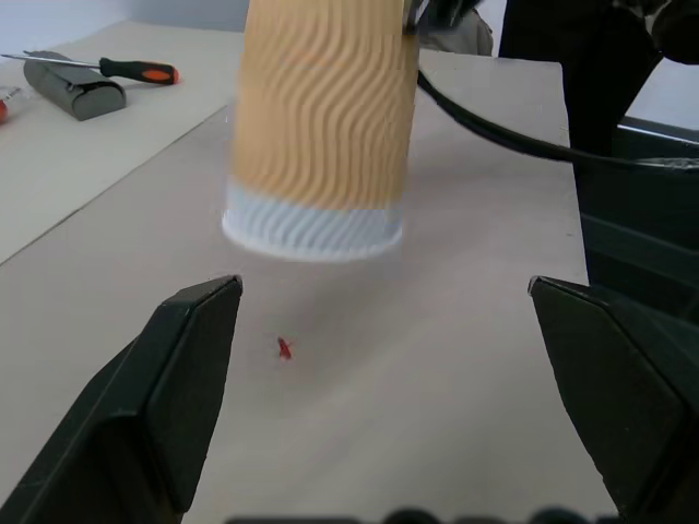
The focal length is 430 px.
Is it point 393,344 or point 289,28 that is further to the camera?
point 393,344

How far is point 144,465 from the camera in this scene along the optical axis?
0.204ft

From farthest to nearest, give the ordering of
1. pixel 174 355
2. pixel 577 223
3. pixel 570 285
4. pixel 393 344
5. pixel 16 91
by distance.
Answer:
pixel 16 91, pixel 577 223, pixel 393 344, pixel 570 285, pixel 174 355

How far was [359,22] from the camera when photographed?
0.142 meters

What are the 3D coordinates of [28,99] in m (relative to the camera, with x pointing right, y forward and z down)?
(-0.414, 0.546, -0.214)

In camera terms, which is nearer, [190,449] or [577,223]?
[190,449]

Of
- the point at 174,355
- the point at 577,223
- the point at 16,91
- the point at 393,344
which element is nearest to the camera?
the point at 174,355

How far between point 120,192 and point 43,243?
0.079 meters

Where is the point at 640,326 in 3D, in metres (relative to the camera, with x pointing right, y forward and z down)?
(0.048, 0.071, 0.010)

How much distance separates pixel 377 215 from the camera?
0.169 m

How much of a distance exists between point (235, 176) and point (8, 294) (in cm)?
22.0

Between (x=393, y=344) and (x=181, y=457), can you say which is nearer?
(x=181, y=457)

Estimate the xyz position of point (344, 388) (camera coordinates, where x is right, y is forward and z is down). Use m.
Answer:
(-0.003, 0.225, 0.065)

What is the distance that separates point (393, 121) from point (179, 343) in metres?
0.121

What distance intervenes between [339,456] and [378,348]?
66 millimetres

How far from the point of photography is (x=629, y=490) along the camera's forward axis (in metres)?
0.067

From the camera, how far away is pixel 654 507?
0.063 m

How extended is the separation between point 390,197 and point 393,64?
48 mm

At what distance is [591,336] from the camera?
78mm

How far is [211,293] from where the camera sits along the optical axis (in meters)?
0.084

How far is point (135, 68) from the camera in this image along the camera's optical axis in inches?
21.87

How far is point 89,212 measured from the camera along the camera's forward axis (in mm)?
354

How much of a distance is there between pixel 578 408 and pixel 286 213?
0.115 meters
